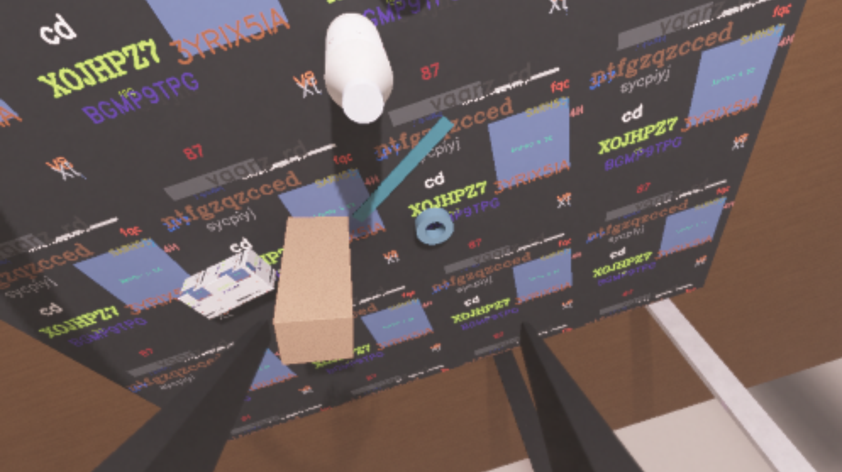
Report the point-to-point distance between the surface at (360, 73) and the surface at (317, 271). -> 25 centimetres.
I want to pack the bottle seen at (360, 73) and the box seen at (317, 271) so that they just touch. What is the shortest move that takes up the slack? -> 20 centimetres.
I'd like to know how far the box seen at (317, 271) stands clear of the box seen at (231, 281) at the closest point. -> 4 centimetres.
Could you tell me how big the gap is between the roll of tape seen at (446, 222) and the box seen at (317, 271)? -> 10 centimetres.
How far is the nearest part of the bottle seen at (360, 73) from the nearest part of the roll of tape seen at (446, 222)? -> 22 centimetres.
